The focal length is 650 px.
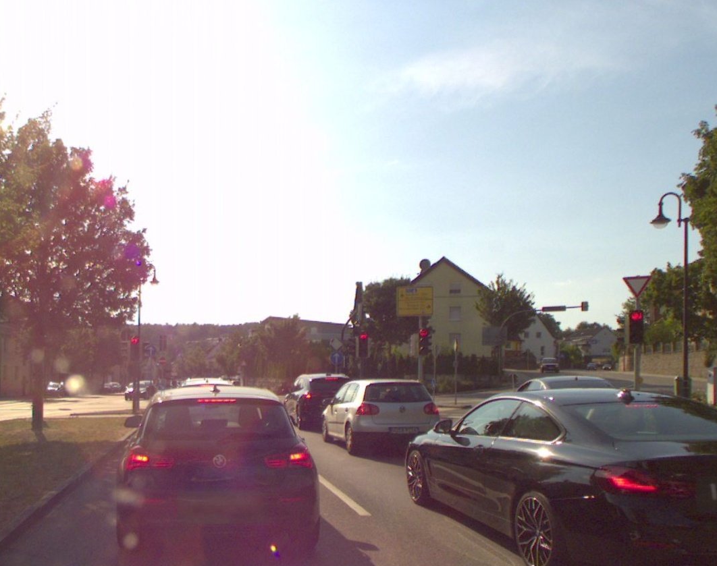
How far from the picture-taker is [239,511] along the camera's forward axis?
16.0 feet

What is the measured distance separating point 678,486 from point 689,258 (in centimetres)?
1988

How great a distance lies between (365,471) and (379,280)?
154 ft

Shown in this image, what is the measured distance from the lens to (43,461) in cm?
991

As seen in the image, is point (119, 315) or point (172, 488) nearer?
point (172, 488)

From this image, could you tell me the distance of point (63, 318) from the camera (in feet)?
50.8

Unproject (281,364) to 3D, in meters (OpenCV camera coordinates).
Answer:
(-8.25, 8.25, 67.36)

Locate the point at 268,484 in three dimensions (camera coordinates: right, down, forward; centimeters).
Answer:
(-73, 157, 507)

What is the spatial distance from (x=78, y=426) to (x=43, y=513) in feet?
43.8

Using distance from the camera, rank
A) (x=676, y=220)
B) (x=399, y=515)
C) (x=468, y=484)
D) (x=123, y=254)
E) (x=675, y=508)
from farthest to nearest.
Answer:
(x=676, y=220) → (x=123, y=254) → (x=468, y=484) → (x=399, y=515) → (x=675, y=508)

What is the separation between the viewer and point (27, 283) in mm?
15229

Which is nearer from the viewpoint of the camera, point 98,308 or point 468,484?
point 468,484

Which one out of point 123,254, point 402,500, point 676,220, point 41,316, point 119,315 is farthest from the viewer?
point 676,220

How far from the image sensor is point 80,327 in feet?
55.7

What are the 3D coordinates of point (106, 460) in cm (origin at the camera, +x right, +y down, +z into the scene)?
(-458, 315, 1097)

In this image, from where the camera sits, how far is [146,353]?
30935 mm

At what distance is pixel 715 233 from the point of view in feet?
55.7

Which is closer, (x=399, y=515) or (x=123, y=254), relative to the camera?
(x=399, y=515)

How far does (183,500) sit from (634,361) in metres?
89.3

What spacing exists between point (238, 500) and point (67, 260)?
1197 centimetres

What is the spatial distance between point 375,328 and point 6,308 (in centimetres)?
4235

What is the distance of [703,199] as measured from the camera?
1646 centimetres

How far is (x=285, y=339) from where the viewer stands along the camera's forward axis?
202 ft
